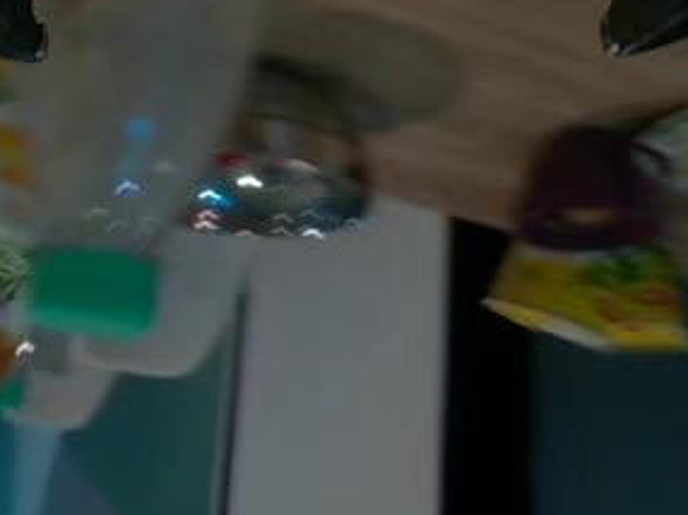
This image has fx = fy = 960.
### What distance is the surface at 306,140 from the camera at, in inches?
Approximately 20.0 in.

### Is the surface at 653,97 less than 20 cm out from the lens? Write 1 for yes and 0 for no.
0

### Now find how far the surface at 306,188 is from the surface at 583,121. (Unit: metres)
Around 0.163 m, point to point.

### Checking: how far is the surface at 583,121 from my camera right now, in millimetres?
I'd say 552 mm.

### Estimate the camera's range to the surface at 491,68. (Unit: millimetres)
I'd estimate 497 mm.

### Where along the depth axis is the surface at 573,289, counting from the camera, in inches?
I'd estimate 22.7 in.

